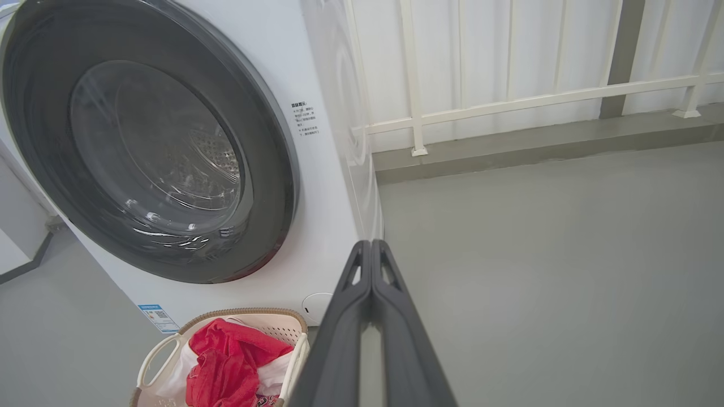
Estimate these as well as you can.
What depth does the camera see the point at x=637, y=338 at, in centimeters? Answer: 45.8 centimeters.
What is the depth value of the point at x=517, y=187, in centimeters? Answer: 100.1 centimeters.
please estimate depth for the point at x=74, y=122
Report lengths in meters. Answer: 0.428 meters.
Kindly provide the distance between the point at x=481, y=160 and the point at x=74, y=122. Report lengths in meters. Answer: 1.236 meters.
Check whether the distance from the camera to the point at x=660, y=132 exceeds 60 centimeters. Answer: Yep.
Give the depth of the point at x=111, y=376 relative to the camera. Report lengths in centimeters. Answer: 64.5 centimeters.
